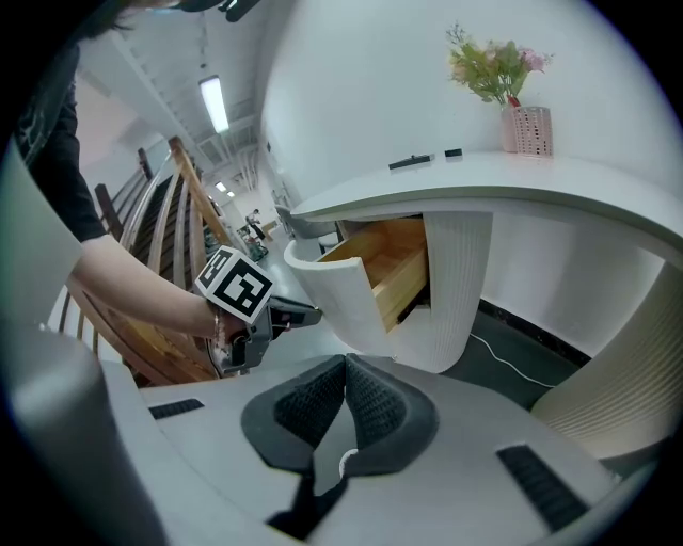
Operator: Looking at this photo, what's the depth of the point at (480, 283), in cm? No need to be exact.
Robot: 33 centimetres, roughly.
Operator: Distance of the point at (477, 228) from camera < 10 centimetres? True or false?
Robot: false
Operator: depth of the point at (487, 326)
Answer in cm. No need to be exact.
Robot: The point at (487, 326) sits about 66 centimetres away.
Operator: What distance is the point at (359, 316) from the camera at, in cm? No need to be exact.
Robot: It's about 22 centimetres away.
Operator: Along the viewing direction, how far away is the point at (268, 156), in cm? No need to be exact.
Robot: I'd estimate 264 centimetres.
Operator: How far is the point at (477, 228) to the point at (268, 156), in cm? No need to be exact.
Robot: About 371 centimetres apart.
